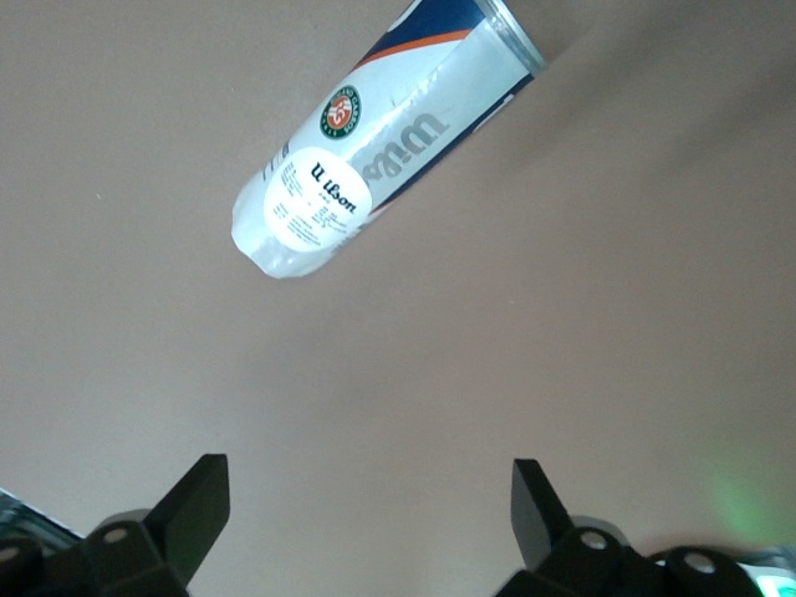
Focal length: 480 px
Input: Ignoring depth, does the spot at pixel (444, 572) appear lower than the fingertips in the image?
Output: Yes.
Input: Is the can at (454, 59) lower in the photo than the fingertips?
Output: No.
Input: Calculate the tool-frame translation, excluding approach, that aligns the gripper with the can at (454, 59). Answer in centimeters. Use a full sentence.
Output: In gripper coordinates, pointing the fingers straight at the can at (454, 59) calls for a shift of 3.6 centimeters to the right and 17.5 centimeters up.
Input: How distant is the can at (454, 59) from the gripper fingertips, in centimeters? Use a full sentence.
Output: The separation between the fingertips and the can at (454, 59) measures 19.9 centimeters.
